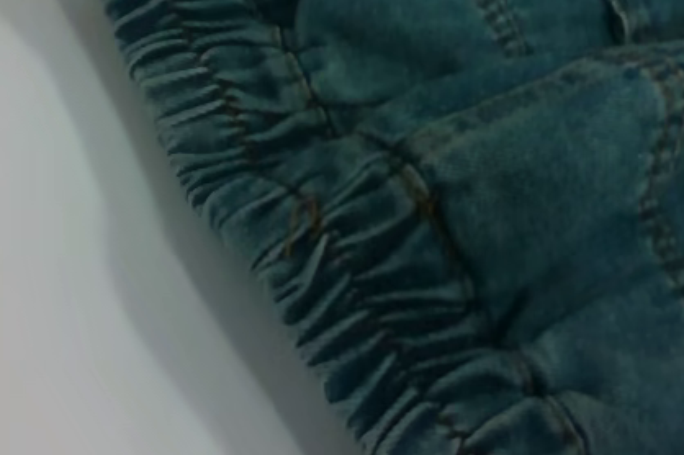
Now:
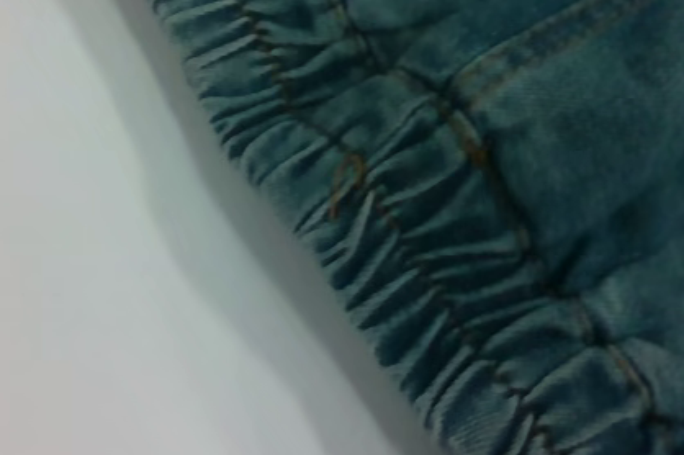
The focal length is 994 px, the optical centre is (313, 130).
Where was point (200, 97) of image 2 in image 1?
[169, 153]
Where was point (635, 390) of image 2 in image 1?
[571, 439]
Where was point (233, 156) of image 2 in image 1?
[196, 203]
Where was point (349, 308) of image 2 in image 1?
[300, 343]
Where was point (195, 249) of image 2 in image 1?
[155, 292]
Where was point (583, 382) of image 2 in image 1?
[522, 429]
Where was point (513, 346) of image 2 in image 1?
[456, 390]
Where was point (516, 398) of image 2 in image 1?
[458, 440]
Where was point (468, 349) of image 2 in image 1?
[414, 390]
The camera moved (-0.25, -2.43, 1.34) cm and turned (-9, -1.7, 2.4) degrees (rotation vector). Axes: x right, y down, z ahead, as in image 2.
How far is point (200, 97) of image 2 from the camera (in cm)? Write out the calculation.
Match in image 1: (169, 153)
Lens distortion: small
Without the rotation = (169, 153) rotated by (9, 1.7, -2.4) degrees = (196, 2)
Disparity in y = 2 - 97 = -95 px
Pixels from centre = 2 - 130 = -128 px
Depth = (focal length × move down - pixels from centre × move ahead) / disparity = (994 × (-2.43) - (-128) × 1.34) / (-95) = (-2415.42 - (-171.52)) / (-95) = -2243.9 / (-95) = 23.6 cm
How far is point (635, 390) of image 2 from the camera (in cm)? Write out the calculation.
Match in image 1: (571, 439)
Lens distortion: small
Without the rotation = (571, 439) rotated by (9, 1.7, -2.4) degrees = (602, 265)
Disparity in y = 265 - 390 = -125 px
Pixels from centre = 265 - 130 = 135 px
Depth = (focal length × move down - pixels from centre × move ahead) / disparity = (994 × (-2.43) - 135 × 1.34) / (-125) = (-2415.42 - 180.9) / (-125) = -2596.32 / (-125) = 20.8 cm
